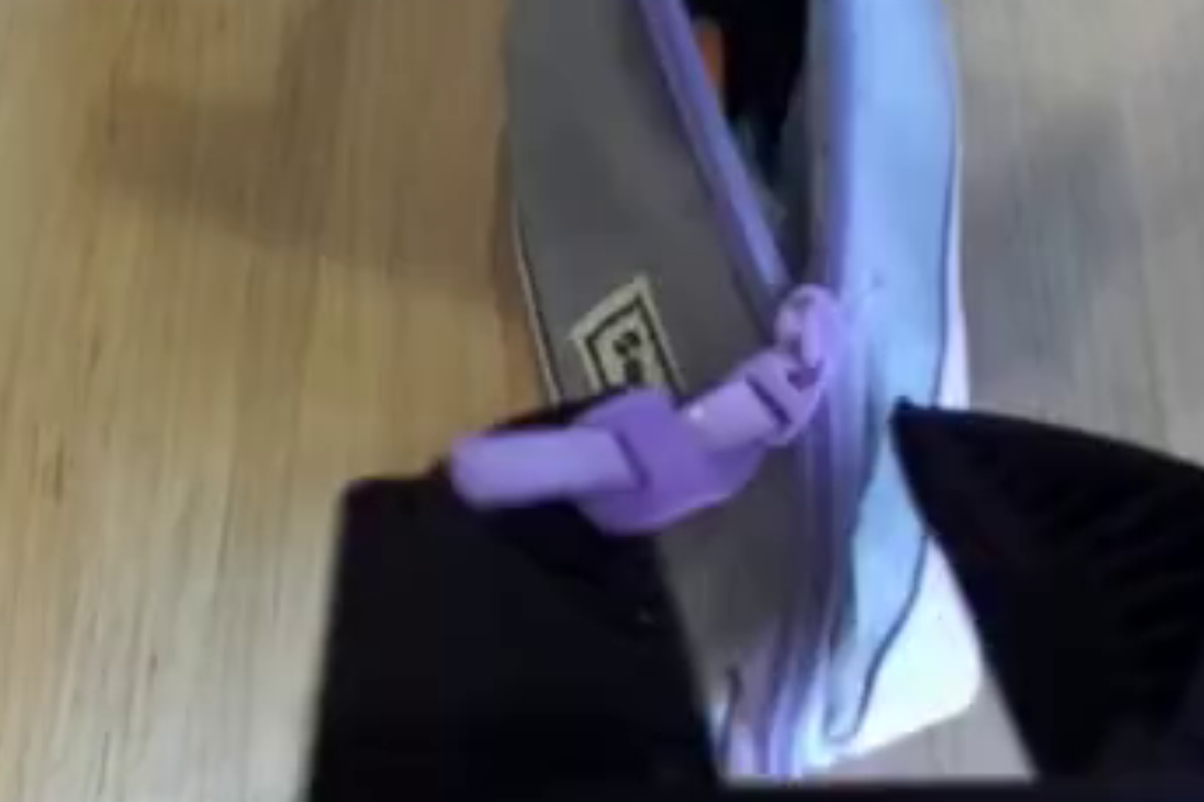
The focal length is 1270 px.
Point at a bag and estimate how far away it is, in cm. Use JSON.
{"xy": [740, 243], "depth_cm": 20.2}
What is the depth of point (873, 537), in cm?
20.5
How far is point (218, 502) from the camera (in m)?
0.283
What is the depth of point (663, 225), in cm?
21.2
